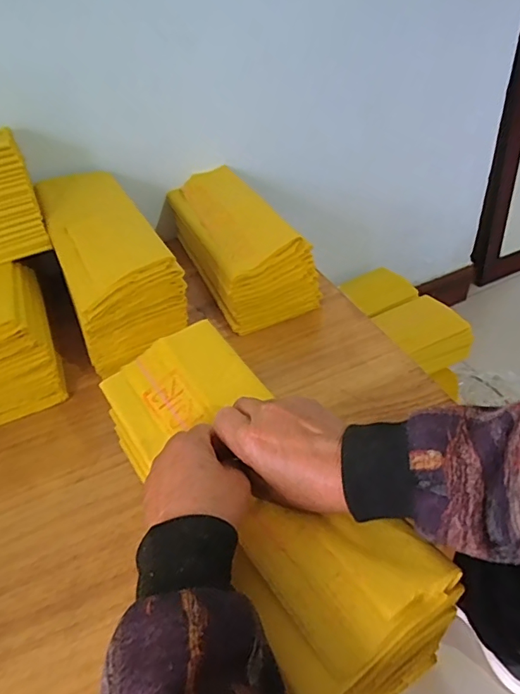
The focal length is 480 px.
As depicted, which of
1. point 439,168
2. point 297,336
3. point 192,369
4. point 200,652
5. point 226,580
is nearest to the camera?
point 200,652

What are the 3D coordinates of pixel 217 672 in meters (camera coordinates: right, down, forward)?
(-0.020, 0.151, 0.222)

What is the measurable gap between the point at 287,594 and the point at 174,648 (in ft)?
0.332

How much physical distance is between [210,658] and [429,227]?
1.185m

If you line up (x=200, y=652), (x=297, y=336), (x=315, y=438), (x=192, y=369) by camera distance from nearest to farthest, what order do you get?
(x=200, y=652), (x=315, y=438), (x=192, y=369), (x=297, y=336)

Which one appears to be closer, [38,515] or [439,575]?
[439,575]

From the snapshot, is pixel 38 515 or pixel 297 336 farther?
pixel 297 336

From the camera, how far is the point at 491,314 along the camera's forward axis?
1.271 metres

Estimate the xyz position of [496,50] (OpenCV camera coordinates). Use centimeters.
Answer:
(46.5, -58.1, 93.9)

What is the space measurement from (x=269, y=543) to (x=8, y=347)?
37.4 cm

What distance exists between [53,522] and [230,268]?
361mm

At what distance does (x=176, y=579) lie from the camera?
0.814ft

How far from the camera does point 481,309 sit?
1274mm

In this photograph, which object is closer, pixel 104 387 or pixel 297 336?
pixel 104 387

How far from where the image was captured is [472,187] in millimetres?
1138

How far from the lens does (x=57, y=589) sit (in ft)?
1.390

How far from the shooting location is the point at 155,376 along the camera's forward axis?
0.447 metres

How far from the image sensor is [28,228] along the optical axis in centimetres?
63.8

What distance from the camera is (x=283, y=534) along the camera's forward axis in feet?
1.067

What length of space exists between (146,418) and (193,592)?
20.0cm

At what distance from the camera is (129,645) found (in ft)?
0.744

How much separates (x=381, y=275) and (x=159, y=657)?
3.177 feet

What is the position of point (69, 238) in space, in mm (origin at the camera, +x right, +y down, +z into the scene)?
(-243, -138, 609)
